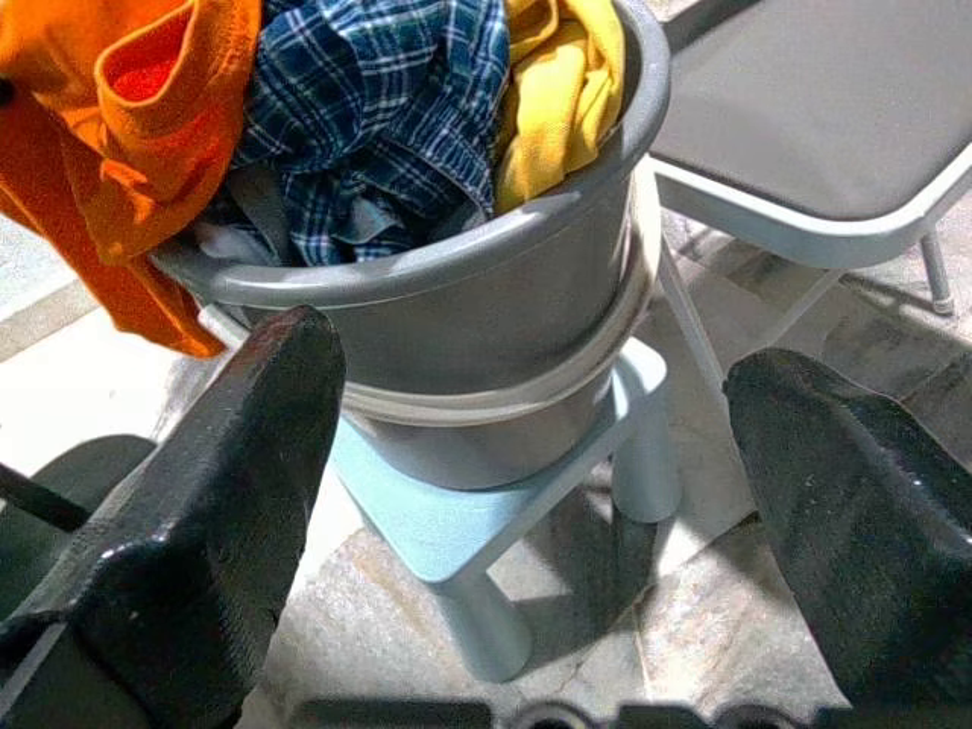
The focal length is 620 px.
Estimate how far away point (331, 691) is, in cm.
76.2
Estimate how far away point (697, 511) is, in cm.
79.5
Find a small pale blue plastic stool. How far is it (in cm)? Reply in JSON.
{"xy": [447, 535], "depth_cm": 53.3}
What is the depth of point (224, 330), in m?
0.301
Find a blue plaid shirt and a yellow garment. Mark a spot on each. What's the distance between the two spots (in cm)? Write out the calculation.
Blue plaid shirt: at (372, 110), depth ~ 25.0 cm
Yellow garment: at (562, 102), depth ~ 26.1 cm
Offset in the image plane ~ 7.9 cm
Depth offset = 26.1 - 25.0 = 1.1 cm
Total distance = sqrt(offset in the image plane**2 + depth offset**2) = sqrt(7.9**2 + 1.1**2) = 8.0 cm
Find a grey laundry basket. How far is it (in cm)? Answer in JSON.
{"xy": [453, 319], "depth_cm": 29.0}
